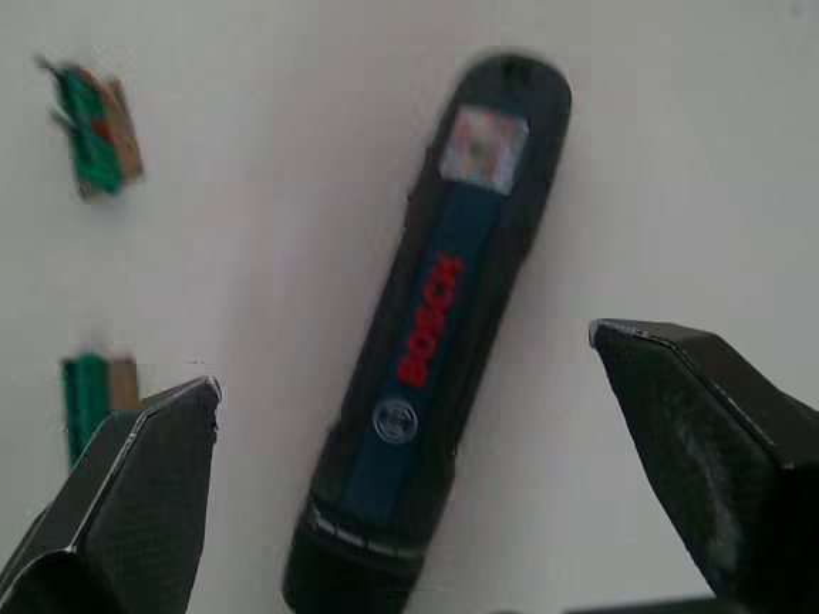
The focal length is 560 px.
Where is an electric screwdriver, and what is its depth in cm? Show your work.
Location: (384, 475)
Edge pixels: (371, 324), (484, 363)
Size in pixels = sqrt((484 - 371)^2 + (363 - 324)^2) = 120 px
Actual size: about 3.2 cm
Distance = focal length * actual size / size in pixels = 560 * 3.2 / 120 = 14.9 cm
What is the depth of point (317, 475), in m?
0.15
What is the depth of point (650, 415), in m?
0.09
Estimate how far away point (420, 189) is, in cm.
15.7
